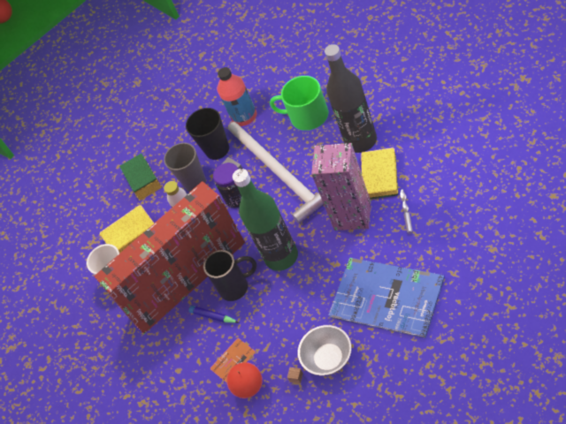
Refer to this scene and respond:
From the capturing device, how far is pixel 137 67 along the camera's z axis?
2.55m

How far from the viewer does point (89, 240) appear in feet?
7.45

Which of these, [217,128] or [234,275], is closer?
[234,275]

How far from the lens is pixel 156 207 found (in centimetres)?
227.6

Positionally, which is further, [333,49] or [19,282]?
[19,282]

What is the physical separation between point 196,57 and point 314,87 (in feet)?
1.28

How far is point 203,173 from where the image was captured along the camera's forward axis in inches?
89.14

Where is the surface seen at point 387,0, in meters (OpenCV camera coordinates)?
(0.262, -0.530, 2.452)

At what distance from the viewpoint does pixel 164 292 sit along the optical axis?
205.9cm

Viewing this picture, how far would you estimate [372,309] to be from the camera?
6.460ft

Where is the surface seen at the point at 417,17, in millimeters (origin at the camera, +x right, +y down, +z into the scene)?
(330, -477, 2393)

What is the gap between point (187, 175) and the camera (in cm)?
220.4

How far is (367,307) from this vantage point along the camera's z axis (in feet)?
6.48

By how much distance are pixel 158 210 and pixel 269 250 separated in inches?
14.47

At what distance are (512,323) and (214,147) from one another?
2.615 feet

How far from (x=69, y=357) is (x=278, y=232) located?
0.54 metres

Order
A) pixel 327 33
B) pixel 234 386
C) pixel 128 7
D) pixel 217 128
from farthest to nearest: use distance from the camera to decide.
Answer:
pixel 128 7
pixel 327 33
pixel 217 128
pixel 234 386
